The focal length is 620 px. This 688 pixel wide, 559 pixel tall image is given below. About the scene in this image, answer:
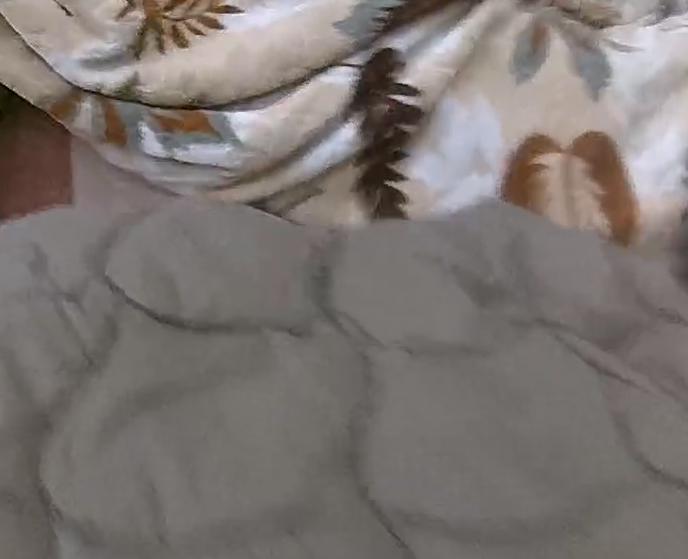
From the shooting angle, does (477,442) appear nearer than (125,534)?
No

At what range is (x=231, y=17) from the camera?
45.2 cm

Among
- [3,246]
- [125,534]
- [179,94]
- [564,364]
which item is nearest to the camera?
[125,534]

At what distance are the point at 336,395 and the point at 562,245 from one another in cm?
14.8

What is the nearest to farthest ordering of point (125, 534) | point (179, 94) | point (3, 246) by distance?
point (125, 534), point (3, 246), point (179, 94)

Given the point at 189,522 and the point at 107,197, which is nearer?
the point at 189,522

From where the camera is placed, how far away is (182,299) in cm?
22.8

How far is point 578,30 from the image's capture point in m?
0.489

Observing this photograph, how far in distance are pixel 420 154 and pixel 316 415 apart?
1.004 feet

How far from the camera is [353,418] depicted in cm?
19.3

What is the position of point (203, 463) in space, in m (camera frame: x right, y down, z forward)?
(-0.040, 0.052, 0.165)

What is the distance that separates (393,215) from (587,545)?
0.334 meters

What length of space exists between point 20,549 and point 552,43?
504mm

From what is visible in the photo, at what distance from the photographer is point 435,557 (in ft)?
0.487

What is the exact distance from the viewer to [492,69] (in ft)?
1.502

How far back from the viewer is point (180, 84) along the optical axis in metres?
0.415

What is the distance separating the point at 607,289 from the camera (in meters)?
0.272

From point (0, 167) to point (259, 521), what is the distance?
0.434 m

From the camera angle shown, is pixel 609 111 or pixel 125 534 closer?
pixel 125 534

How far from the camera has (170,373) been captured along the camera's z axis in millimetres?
194

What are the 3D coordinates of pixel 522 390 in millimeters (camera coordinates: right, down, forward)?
(62, 36, 206)

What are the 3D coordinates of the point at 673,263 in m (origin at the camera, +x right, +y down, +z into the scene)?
(0.271, -0.026, 0.459)

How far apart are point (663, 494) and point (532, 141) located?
0.333m
